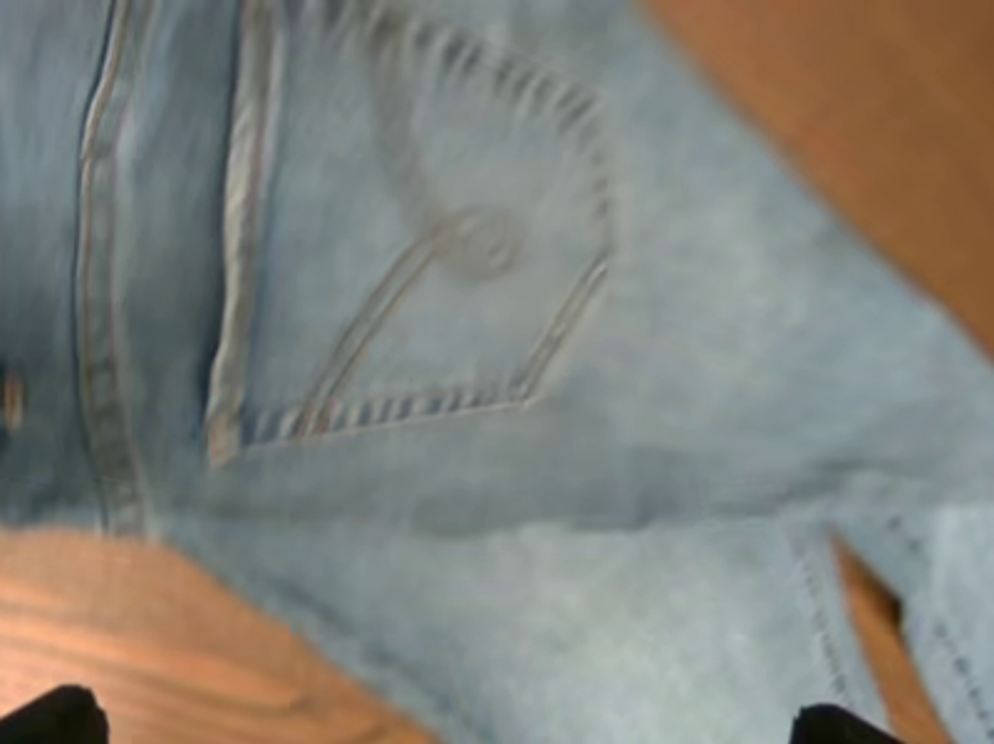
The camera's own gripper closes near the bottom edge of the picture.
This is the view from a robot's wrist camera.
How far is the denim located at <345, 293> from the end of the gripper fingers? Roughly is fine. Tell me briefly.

About 8 in straight-line.

